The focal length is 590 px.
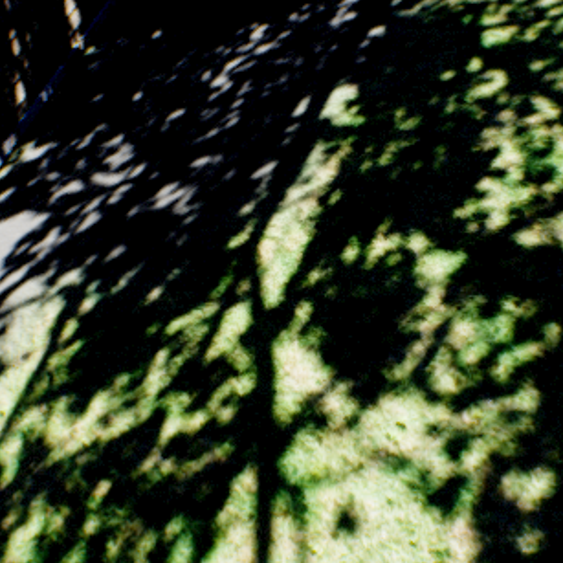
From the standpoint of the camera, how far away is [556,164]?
5361 mm

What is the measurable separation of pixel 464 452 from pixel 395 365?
2.91 ft

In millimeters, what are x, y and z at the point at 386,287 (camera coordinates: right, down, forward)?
(975, 38, 5293)

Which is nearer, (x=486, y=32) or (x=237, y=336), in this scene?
(x=237, y=336)

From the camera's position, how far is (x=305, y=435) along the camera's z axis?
4.76 meters

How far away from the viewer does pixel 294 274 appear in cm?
580

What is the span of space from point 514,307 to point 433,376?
0.89m

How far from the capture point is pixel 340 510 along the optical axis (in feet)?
14.2

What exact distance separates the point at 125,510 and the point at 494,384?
10.2ft

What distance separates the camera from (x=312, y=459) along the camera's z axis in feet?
15.2

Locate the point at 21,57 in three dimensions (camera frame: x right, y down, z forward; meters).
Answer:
(-4.16, -3.65, 9.65)

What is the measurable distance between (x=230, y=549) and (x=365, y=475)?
44.0 inches

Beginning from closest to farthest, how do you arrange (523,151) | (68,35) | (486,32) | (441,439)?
(441,439)
(523,151)
(486,32)
(68,35)

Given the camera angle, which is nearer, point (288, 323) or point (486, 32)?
point (288, 323)

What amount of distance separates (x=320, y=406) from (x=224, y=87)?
5329 millimetres

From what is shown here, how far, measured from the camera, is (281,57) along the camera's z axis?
8.32 meters

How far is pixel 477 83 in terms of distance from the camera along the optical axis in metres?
6.45

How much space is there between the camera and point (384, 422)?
4567 mm

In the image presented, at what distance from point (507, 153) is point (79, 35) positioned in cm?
853

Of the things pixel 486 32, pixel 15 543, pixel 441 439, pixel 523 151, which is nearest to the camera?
pixel 441 439

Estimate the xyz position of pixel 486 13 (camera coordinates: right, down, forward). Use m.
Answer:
(2.69, -3.49, 7.17)

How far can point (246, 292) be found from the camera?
19.3ft

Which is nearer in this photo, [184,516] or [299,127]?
[184,516]
